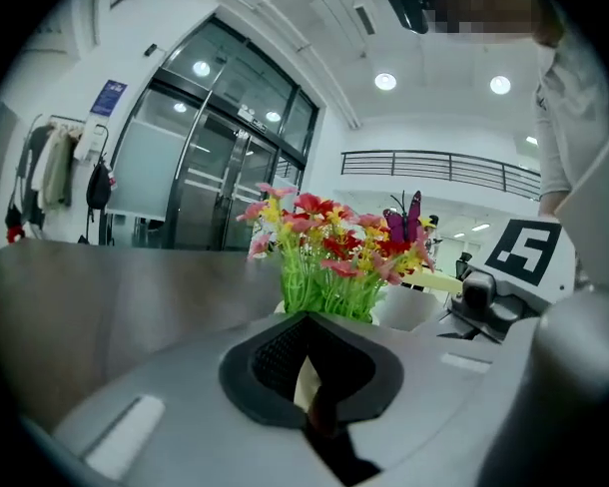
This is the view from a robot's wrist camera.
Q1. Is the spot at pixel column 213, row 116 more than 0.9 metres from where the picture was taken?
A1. yes

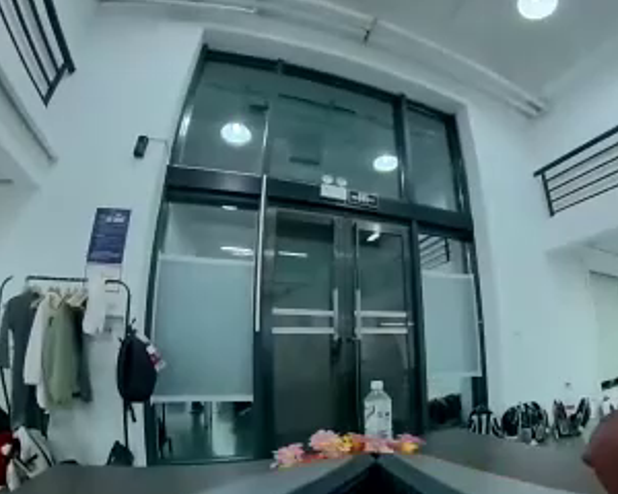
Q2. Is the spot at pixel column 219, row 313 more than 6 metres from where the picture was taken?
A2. no

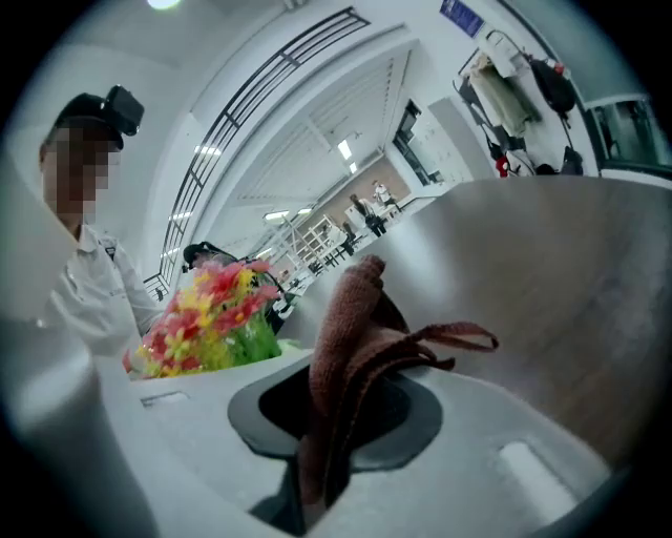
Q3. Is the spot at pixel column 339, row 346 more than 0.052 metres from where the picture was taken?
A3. yes

